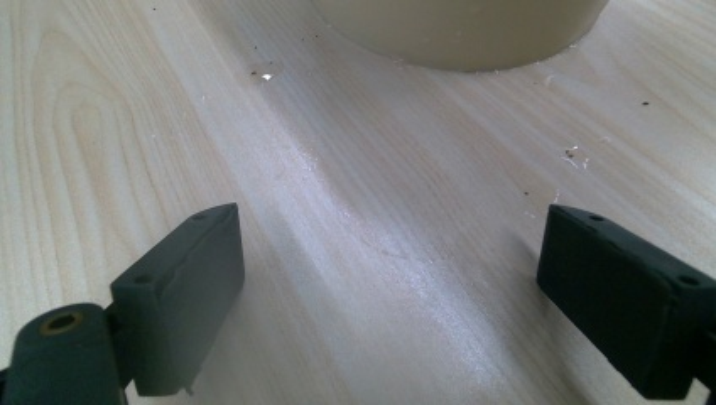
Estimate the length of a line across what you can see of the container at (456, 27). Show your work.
Real size ≈ 9.3 cm
Edge pixels: (345, 36), (581, 36)
Apparent size = 581 - 345 = 236 px
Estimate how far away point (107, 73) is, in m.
0.141
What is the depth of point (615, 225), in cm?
7.8
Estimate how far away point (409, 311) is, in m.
0.098
